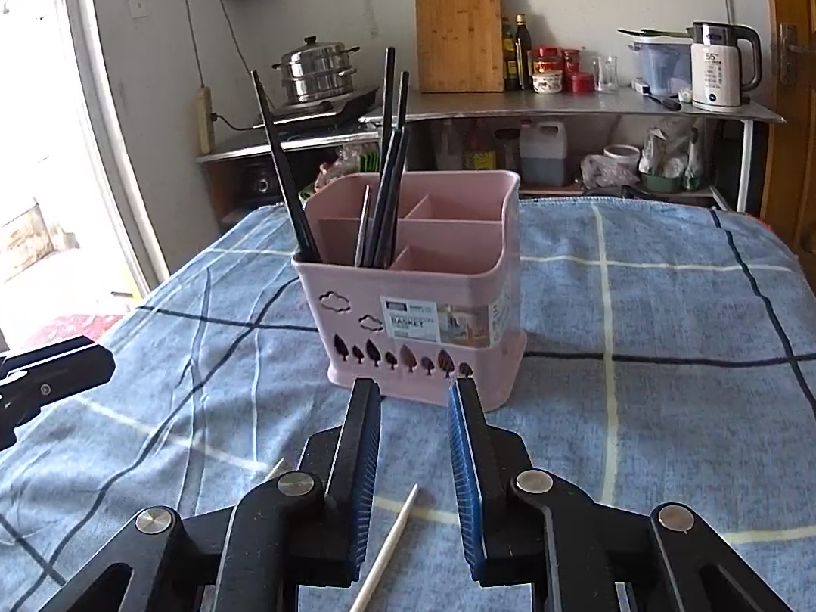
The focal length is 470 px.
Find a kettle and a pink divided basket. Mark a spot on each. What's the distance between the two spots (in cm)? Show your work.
Kettle: pixel (717, 60), depth ~ 88.5 cm
Pink divided basket: pixel (427, 320), depth ~ 29.1 cm
Difference across the image ~ 94.9 cm
Depth difference = 88.5 - 29.1 = 59.4 cm
Straight-line distance = sqrt(difference across the image**2 + depth difference**2) = sqrt(94.9**2 + 59.4**2) = 112.0 cm
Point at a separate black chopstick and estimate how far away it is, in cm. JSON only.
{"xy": [297, 215], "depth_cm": 31.9}
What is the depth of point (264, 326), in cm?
44.2
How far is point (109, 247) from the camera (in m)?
1.433
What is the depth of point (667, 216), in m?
0.509
